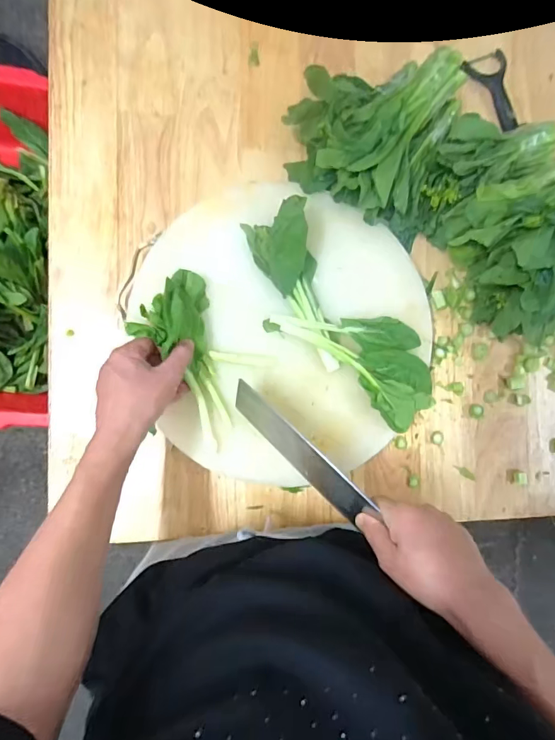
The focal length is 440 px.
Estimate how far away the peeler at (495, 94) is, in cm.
62.9
